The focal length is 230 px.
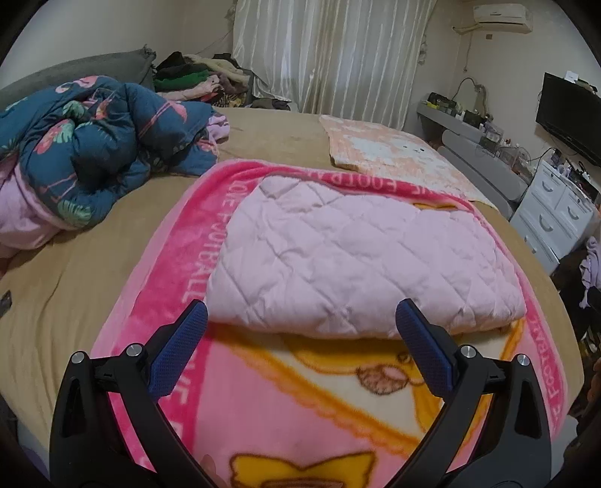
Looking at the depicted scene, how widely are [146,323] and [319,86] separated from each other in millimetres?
2614

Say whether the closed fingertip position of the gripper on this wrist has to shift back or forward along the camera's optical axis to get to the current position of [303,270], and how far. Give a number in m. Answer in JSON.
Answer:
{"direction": "forward", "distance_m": 0.155}

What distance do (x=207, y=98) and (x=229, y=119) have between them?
0.649 meters

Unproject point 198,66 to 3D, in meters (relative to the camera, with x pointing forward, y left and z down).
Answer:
(1.389, 0.846, -1.439)

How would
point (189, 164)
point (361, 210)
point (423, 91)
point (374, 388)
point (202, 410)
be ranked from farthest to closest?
point (423, 91)
point (189, 164)
point (361, 210)
point (374, 388)
point (202, 410)

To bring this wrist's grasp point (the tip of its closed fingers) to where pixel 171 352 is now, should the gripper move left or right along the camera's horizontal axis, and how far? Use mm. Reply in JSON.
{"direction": "left", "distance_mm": 51}

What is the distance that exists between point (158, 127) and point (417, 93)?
2865mm

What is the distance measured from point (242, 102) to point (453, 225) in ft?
7.595

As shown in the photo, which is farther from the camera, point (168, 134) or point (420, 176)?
point (420, 176)

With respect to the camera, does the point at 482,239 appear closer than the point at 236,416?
No

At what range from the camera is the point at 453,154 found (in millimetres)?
1754

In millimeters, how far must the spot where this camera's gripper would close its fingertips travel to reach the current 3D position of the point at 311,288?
140

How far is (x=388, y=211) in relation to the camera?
38.5cm

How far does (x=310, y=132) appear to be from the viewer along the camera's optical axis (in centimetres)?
107.2

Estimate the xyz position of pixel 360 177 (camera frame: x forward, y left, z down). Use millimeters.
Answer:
(623, -172, -175)

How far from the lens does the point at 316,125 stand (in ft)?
3.977

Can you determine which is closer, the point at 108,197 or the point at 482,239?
the point at 482,239

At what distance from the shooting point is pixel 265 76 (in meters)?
2.070

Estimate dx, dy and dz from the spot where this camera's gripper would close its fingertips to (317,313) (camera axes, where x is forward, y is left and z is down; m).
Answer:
(0.126, -0.021, 0.050)

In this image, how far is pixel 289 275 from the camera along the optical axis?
0.919 feet

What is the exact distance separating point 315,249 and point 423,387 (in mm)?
261

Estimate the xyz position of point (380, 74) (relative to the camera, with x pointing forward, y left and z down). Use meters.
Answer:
(2.032, -0.921, -1.875)

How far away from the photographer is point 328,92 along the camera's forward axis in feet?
7.180

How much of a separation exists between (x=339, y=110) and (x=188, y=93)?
1.668 metres

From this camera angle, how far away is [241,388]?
9.38 inches

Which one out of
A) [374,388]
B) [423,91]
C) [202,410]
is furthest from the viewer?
[423,91]

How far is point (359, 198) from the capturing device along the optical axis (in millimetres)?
414
